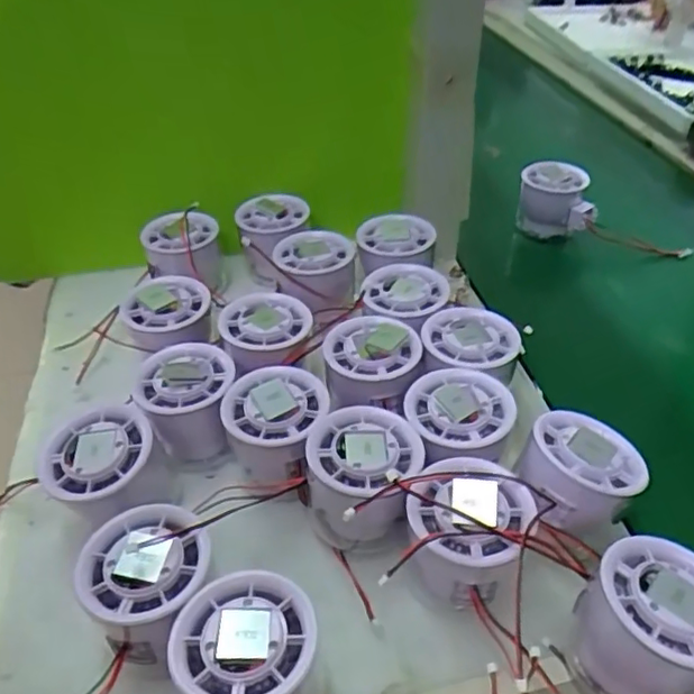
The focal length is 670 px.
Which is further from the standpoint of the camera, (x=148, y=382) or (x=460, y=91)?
(x=460, y=91)

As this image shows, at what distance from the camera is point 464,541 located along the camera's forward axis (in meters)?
0.296

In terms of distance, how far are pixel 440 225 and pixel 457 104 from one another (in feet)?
0.360

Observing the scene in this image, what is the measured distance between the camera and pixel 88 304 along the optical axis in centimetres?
51.2

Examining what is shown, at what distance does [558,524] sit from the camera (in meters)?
0.328

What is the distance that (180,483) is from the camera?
387mm

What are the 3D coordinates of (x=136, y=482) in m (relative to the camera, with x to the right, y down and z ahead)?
(-0.120, 0.077, 0.382)

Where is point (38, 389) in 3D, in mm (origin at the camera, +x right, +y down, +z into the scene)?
(-207, 28, 449)

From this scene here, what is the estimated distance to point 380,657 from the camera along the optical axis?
306mm

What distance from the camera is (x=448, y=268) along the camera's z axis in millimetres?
554

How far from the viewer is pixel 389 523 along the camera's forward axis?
0.341m

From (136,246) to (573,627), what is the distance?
46.0 cm

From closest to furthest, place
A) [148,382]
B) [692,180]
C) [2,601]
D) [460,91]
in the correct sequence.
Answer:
[2,601] < [148,382] < [460,91] < [692,180]

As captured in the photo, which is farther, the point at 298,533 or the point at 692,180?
the point at 692,180

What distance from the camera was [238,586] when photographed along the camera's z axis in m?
0.279

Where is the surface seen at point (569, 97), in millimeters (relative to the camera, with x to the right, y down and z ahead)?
(357, -400, 1070)

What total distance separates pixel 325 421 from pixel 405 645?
11.3 centimetres

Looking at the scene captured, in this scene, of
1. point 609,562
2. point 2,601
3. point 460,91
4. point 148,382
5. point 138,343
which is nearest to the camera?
point 609,562

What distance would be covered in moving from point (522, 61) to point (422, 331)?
974 millimetres

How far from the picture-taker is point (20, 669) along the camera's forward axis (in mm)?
305

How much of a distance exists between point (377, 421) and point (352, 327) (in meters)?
0.084

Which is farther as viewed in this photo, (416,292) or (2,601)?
(416,292)

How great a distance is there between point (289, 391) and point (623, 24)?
112.6cm
